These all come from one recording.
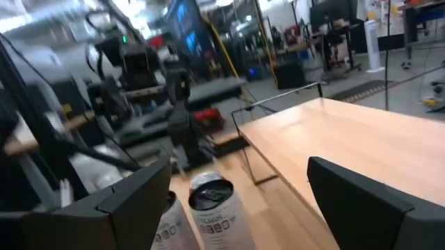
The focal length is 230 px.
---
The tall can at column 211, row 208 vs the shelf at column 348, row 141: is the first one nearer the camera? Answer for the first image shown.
yes
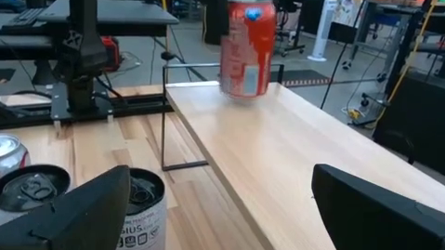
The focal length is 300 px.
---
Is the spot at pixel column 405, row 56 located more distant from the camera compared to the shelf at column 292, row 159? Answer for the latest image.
yes
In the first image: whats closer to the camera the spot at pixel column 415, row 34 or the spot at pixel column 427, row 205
The spot at pixel column 427, row 205 is closest.
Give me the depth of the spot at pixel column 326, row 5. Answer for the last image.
About 172.2in from the camera.
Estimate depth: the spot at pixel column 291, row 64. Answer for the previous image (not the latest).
I'd estimate 169.9in.
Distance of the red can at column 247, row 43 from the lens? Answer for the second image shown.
Depth: 14.5in.
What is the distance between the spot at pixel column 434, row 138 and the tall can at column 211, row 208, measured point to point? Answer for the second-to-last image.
9.7in or so.
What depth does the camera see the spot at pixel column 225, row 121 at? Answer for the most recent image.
I'd say 14.4in.
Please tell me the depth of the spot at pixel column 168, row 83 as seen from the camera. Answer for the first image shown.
About 17.0in from the camera.
